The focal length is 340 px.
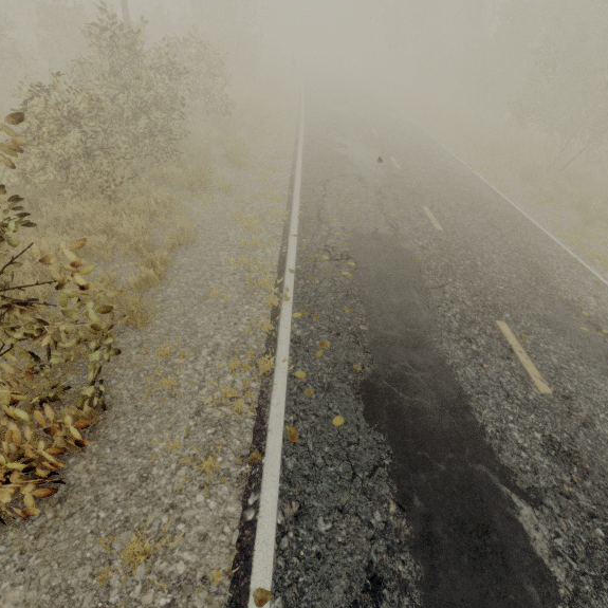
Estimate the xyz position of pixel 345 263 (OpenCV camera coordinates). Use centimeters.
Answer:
(81, -78, 672)

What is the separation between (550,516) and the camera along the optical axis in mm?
3301

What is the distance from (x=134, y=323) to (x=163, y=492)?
7.93ft

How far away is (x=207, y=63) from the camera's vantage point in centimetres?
1383

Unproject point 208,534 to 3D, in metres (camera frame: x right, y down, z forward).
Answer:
(-0.86, 2.09, 2.99)

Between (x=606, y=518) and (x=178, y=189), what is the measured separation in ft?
32.7

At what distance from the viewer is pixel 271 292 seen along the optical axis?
593 centimetres

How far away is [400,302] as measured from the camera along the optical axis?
19.2 ft

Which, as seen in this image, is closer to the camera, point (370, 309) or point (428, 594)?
point (428, 594)

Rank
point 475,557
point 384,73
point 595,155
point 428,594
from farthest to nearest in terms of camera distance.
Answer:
1. point 384,73
2. point 595,155
3. point 475,557
4. point 428,594

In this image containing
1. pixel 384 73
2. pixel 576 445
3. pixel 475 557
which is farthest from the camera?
pixel 384 73

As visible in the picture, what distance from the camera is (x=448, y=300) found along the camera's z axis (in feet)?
20.0

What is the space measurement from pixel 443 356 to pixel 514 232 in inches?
250

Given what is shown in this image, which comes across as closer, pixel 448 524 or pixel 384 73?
pixel 448 524

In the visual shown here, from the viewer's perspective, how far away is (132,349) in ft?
15.0

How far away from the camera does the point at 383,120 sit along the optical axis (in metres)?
20.4

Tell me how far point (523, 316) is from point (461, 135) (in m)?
19.5

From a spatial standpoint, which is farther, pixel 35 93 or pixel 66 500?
pixel 35 93

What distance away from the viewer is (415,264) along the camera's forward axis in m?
6.97

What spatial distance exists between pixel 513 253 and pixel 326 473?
288 inches

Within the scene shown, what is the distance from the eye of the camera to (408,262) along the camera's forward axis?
701cm

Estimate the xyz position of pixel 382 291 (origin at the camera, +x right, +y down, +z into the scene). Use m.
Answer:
(1.40, -0.22, 6.09)
